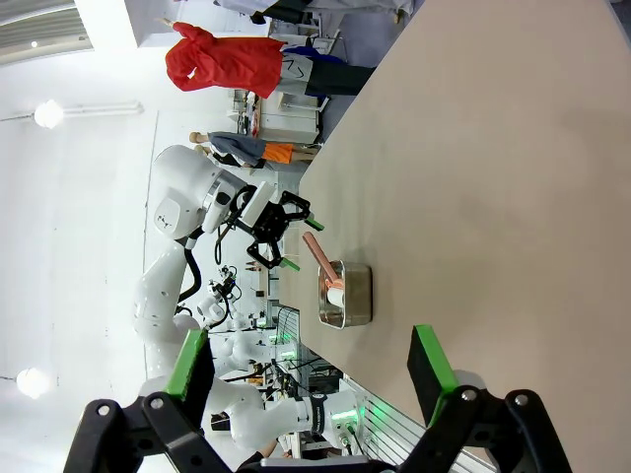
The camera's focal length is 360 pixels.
the surface at [285, 106] to the surface at [162, 128] straight line	2036 mm.
the surface at [50, 444] vs the surface at [505, 370] nearer camera	The surface at [505, 370].
the surface at [333, 241] range from camera	862 mm.
measured depth of the surface at [371, 289]	626 mm.
the surface at [523, 371] or the surface at [285, 106] farther away	The surface at [285, 106].
